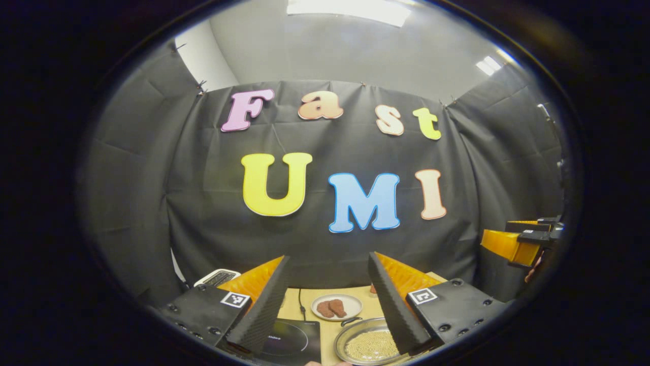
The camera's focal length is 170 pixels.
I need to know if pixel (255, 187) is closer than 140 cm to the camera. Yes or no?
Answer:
Yes
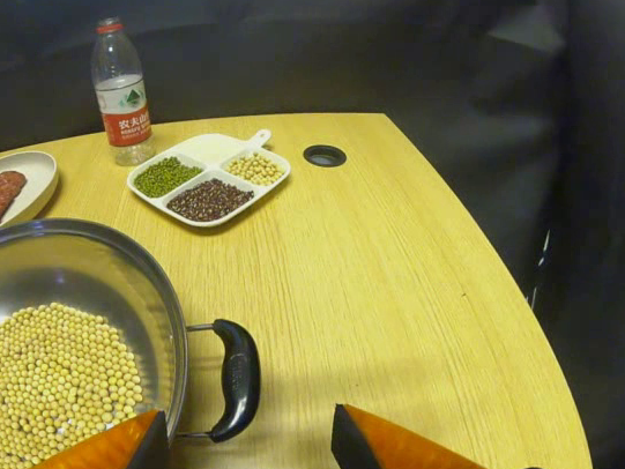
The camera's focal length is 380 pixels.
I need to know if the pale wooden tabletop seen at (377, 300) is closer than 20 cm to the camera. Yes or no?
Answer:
No
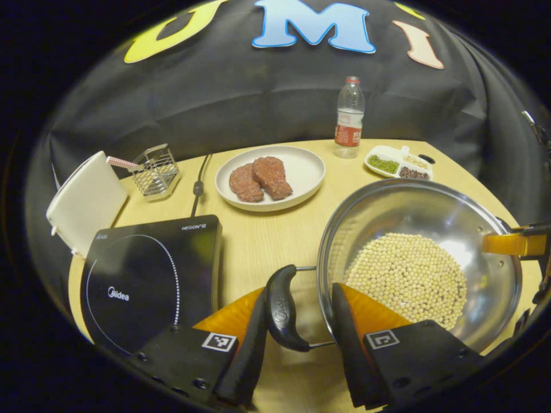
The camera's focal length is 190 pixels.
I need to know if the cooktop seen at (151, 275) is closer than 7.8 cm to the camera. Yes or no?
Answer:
No
